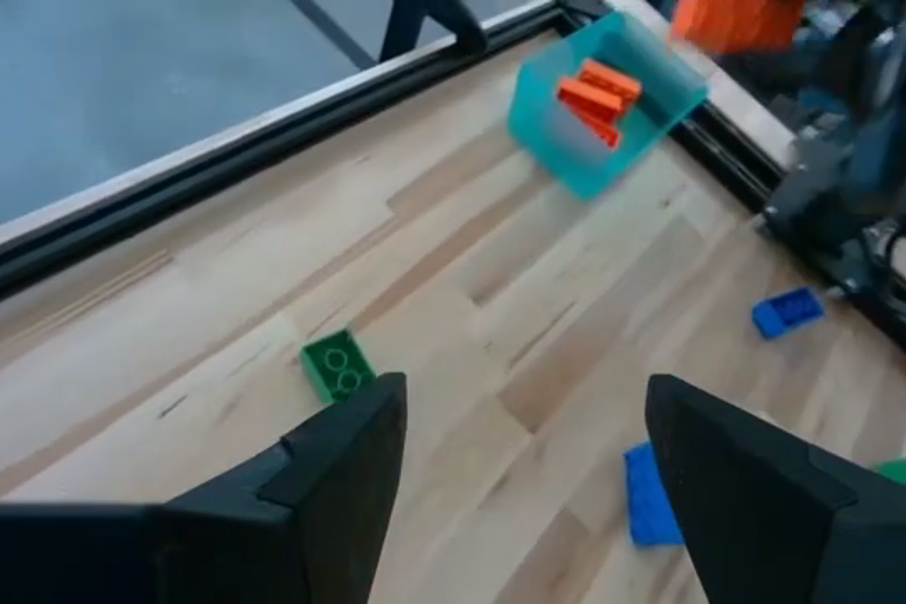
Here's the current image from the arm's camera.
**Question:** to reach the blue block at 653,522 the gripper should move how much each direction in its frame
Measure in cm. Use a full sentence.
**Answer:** Relative to the gripper's fingertips, the blue block at 653,522 is positioned 9.6 cm right, 19.3 cm down and 18.2 cm forward.

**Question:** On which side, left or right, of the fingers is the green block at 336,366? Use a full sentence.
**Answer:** To center on the green block at 336,366, the arm must translate left.

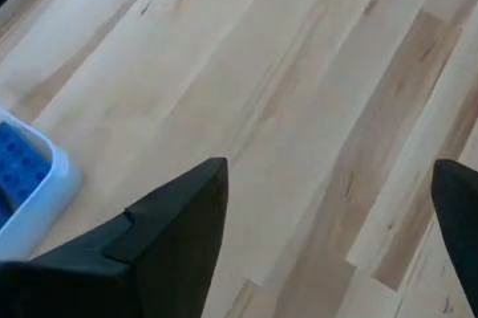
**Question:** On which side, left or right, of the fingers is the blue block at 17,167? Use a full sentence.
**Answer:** To center on the blue block at 17,167, the arm must translate left.

